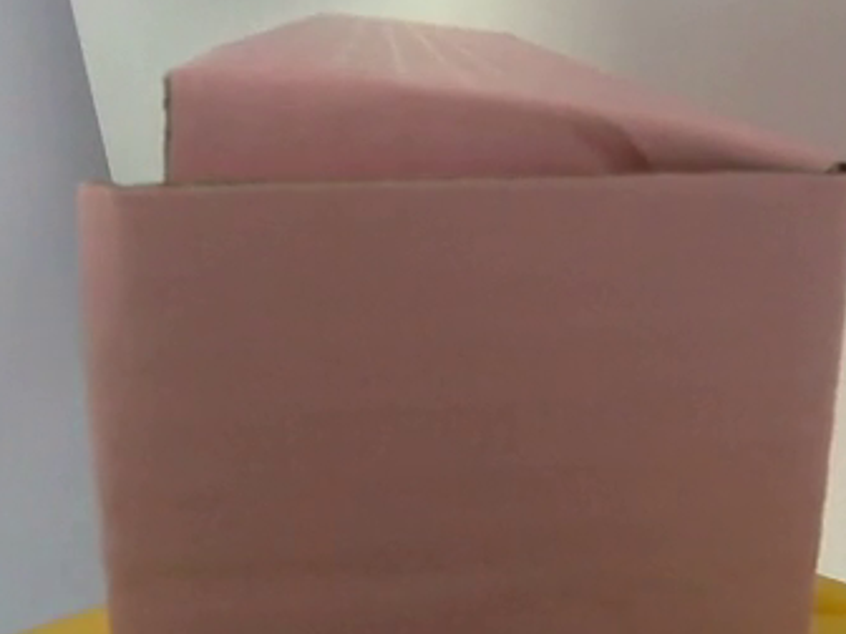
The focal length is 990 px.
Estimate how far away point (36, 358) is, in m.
0.69
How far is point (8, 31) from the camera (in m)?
0.68
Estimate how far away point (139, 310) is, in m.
0.05
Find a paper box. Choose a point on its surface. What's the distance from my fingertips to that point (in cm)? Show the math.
Where the fingertips would meet: at (491, 607), depth ≈ 9.4 cm
Paper box: at (467, 325), depth ≈ 5.5 cm
Ahead = object depth − fingertip depth = 5.5 − 9.4 = -3.9 cm
Right of the fingertips ≈ -0.2 cm
Down from the fingertips ≈ -3.1 cm
Straight-line distance = √(ahead² + right² + down²) = √((-3.9)² + (-0.2)² + (-3.1)²) = 5.0 cm
